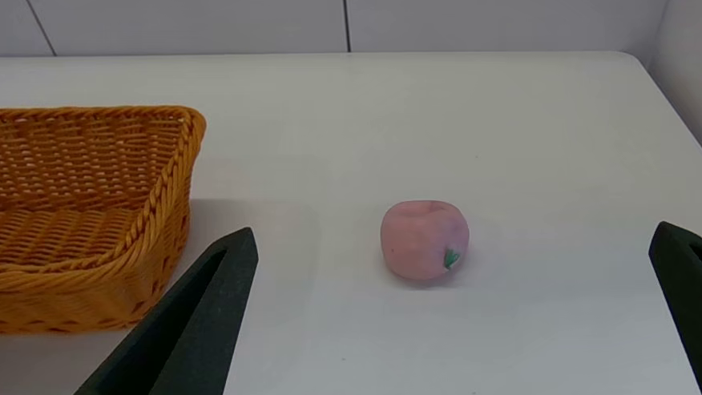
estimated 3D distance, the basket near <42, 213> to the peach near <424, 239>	34.9 centimeters
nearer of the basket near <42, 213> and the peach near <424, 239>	the peach
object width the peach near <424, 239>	6.3 centimeters
